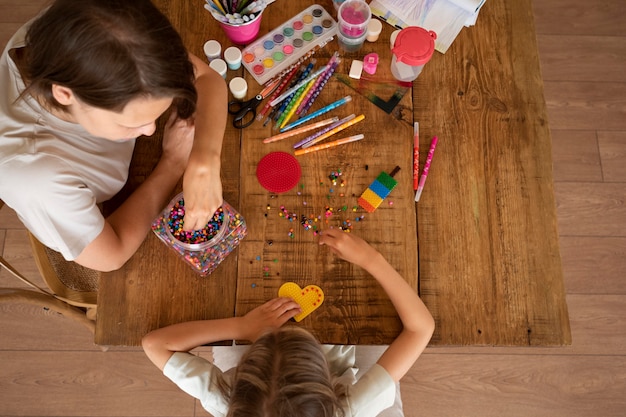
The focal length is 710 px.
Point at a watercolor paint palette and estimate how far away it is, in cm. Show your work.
Position in the image: (289, 43)
Endpoints: (248, 70), (331, 16)
Span in the image = sqrt((331 - 248)**2 + (70 - 16)**2) = 99 px
Physical span ~ 20.8 cm
Distance from the camera = focal length * physical span / span in the image = 710 * 20.8 / 99 = 149.2 cm
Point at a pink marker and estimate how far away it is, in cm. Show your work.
Position in the image: (426, 168)
Endpoints: (416, 200), (436, 136)
Span in the image = sqrt((436 - 416)**2 + (200 - 136)**2) = 67 px
Physical span ~ 13.6 cm
Distance from the camera = focal length * physical span / span in the image = 710 * 13.6 / 67 = 144.1 cm
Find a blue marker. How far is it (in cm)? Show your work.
Position in the image: (317, 113)
Endpoints: (280, 131), (351, 96)
Span in the image = sqrt((351 - 280)**2 + (131 - 96)**2) = 79 px
Physical span ~ 16.2 cm
Distance from the camera = focal length * physical span / span in the image = 710 * 16.2 / 79 = 145.6 cm
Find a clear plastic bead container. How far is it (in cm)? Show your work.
Position in the image: (202, 239)
Endpoints: (152, 228), (239, 241)
Span in the image = sqrt((239 - 152)**2 + (241 - 228)**2) = 88 px
Physical span ~ 16.7 cm
Distance from the camera = focal length * physical span / span in the image = 710 * 16.7 / 88 = 134.7 cm
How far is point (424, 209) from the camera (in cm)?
141.0
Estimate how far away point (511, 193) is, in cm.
142.3
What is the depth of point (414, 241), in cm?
139.2
